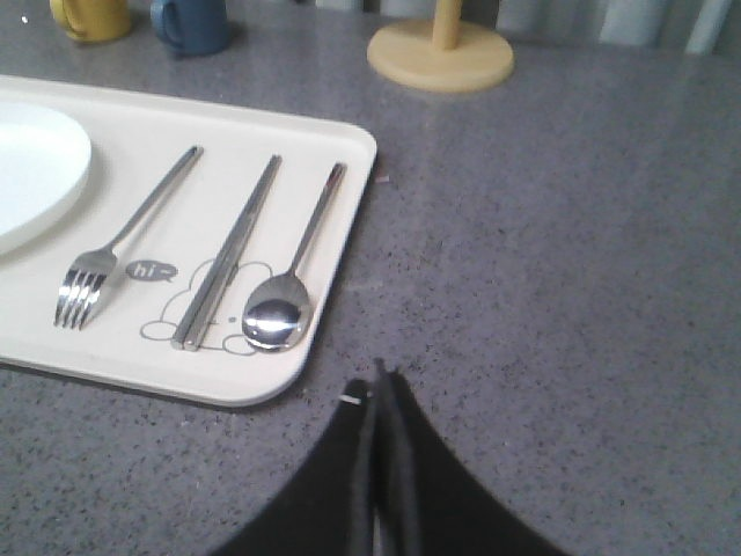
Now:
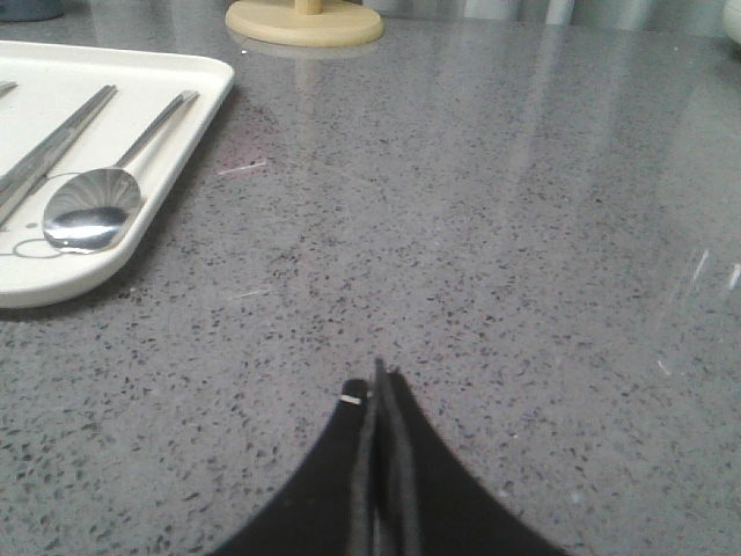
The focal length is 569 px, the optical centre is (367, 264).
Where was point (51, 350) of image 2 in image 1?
[255, 443]
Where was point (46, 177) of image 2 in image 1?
[237, 266]
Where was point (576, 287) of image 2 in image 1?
[649, 426]
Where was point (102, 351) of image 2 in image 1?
[288, 448]
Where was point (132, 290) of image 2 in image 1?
[304, 390]
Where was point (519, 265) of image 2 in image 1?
[604, 396]
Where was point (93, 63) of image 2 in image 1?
[260, 123]
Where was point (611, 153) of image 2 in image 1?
[716, 260]
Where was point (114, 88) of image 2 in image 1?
[279, 158]
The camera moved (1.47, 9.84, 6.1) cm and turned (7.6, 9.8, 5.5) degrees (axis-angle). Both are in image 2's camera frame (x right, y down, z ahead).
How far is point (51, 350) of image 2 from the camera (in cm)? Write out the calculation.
Match in image 1: (255, 443)
Lens distortion: small
Without the rotation = (255, 443) rotated by (-7.6, -9.8, -5.5) degrees = (164, 558)
Disparity in y = 558 - 350 = 208 px
Pixels from centre = 558 - 264 = 294 px
Depth = (focal length * move down - pixels from centre * move ahead) / disparity = (569 * 9.84 - 294 * 6.1) / 208 = (5598.96 - 1793.4) / 208 = 3805.56 / 208 = 18.3 cm
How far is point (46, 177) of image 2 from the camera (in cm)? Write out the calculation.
Match in image 1: (237, 266)
Lens distortion: small
Without the rotation = (237, 266) rotated by (-7.6, -9.8, -5.5) degrees = (132, 363)
Disparity in y = 363 - 177 = 186 px
Pixels from centre = 363 - 264 = 99 px
Depth = (focal length * move down - pixels from centre * move ahead) / disparity = (569 * 9.84 - 99 * 6.1) / 186 = (5598.96 - 603.9) / 186 = 4995.06 / 186 = 26.9 cm
